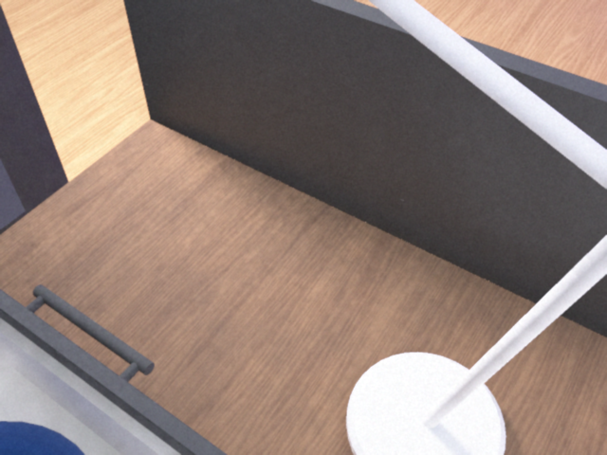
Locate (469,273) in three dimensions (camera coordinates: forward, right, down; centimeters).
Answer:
(61.9, 16.2, 4.5)

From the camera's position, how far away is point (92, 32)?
7.577 ft

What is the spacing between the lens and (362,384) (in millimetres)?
520

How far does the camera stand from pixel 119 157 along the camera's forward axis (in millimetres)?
726

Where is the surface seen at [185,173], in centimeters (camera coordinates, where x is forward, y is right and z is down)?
(70.9, -13.3, -6.0)

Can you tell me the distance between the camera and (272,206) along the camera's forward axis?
677mm

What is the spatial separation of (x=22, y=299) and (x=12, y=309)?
0.526 ft

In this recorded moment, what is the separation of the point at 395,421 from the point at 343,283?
152 mm

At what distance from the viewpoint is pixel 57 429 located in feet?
1.628

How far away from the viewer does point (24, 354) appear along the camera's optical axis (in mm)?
459

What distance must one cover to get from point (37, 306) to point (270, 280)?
210 millimetres

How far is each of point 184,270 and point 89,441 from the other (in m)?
0.185

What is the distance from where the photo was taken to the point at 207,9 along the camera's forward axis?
1.993 feet

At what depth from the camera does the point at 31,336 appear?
1.443 ft

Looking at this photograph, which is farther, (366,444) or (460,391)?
(366,444)

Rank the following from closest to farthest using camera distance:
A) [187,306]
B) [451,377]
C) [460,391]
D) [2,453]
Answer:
1. [460,391]
2. [2,453]
3. [451,377]
4. [187,306]

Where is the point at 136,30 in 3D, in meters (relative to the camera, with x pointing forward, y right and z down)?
(0.691, -0.183, -0.215)

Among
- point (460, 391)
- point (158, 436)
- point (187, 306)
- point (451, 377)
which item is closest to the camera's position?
point (158, 436)

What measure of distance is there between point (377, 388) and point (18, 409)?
0.290m

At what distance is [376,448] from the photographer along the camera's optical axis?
0.485 metres

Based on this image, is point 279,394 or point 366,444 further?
point 279,394

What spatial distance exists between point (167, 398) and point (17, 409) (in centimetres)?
11.8
